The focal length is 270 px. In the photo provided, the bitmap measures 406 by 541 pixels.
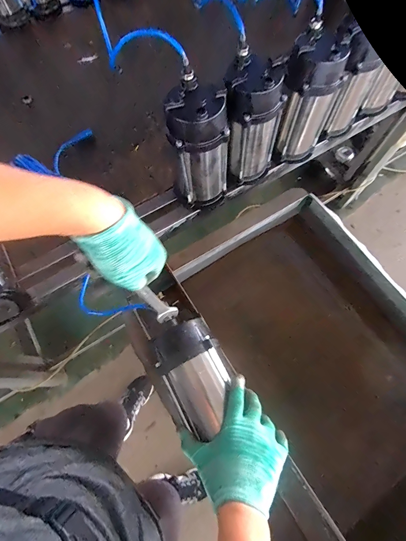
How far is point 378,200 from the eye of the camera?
158.8cm

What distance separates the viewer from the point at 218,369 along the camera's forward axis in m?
0.47

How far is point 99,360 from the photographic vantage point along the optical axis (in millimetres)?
1297

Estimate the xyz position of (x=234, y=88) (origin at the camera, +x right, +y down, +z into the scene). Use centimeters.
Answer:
(5.9, -34.2, 51.7)

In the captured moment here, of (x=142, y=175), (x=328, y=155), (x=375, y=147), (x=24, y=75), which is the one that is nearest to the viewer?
(x=142, y=175)

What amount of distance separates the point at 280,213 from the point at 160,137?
436mm

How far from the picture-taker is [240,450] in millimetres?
381

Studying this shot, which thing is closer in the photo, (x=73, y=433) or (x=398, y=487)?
(x=73, y=433)

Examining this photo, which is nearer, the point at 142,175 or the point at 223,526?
the point at 223,526

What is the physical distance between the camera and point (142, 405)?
1225mm

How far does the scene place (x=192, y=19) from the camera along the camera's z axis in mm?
1064

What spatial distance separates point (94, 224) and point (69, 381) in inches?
48.69

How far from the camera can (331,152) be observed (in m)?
1.52

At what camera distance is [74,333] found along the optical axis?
1.34 metres

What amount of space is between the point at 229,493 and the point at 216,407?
4.47 inches

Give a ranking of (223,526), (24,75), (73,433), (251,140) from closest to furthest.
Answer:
1. (223,526)
2. (73,433)
3. (251,140)
4. (24,75)

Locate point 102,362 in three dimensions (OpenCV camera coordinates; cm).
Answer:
(-47.8, 43.4, 130.1)

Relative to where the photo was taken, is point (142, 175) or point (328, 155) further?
point (328, 155)

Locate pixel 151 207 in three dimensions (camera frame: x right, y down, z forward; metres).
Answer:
(-0.136, -0.165, 0.719)

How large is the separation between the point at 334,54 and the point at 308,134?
0.591 feet

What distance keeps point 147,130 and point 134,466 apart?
127.9cm

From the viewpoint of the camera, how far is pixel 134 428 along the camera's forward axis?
1197 mm

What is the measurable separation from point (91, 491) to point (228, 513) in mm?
178
